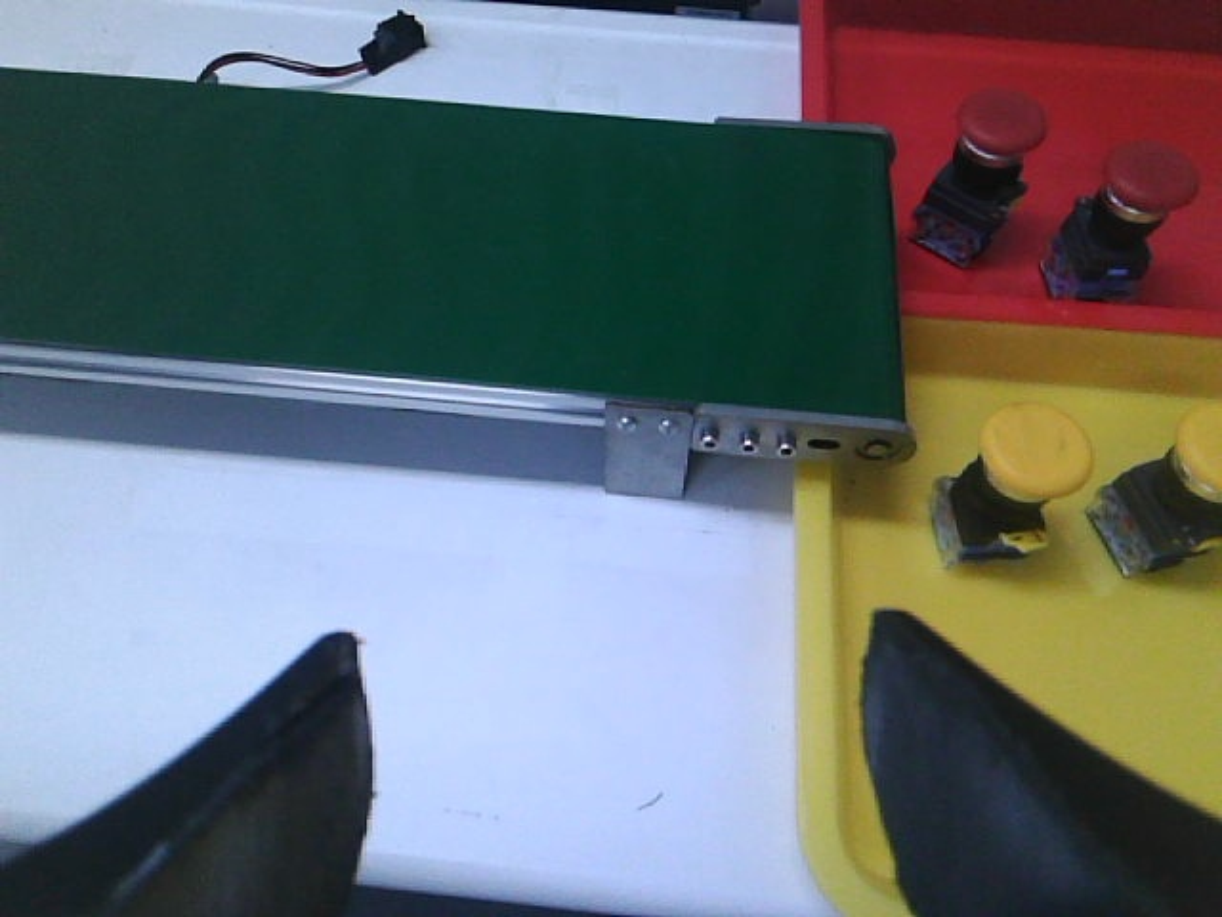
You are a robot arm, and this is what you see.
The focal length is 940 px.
Input: Does the yellow tray at column 1114, row 654 need moving right or left to be centred horizontally in the frame?
Options: right | left
Output: left
Input: Seen from the camera, does the yellow button at column 1037, row 453 appear closer or farther than the red tray at column 1121, row 71?
Options: farther | closer
Output: closer
Input: Compared with the yellow tray at column 1114, row 654, is the red tray at column 1121, row 71 farther from the camera or closer to it?
Options: farther | closer
Output: farther
